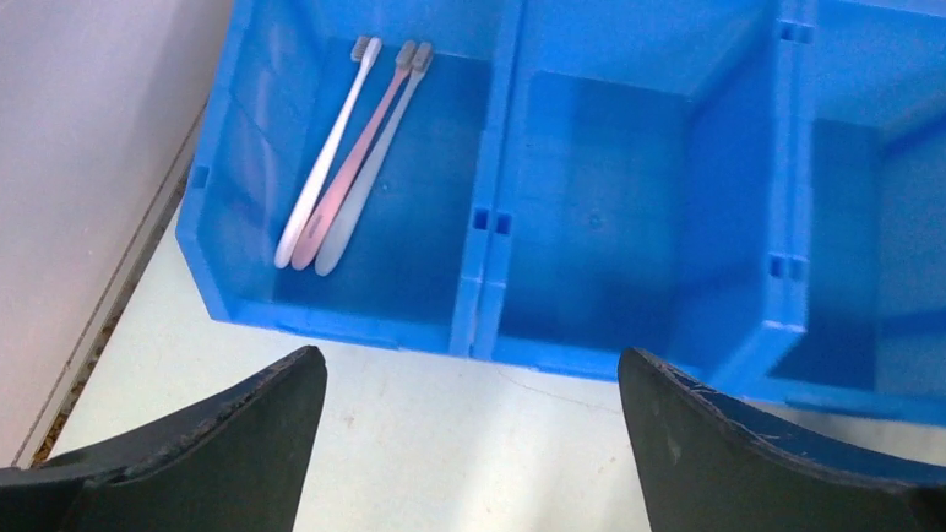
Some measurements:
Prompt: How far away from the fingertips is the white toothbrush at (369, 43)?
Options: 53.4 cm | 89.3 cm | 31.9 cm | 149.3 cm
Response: 31.9 cm

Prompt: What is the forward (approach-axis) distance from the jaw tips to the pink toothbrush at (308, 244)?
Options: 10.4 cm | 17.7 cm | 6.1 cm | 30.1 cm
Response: 17.7 cm

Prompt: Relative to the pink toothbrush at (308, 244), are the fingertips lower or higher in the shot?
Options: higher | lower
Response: lower

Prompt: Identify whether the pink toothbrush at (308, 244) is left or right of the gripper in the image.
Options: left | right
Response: left

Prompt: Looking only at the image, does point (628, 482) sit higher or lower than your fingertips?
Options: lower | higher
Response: lower

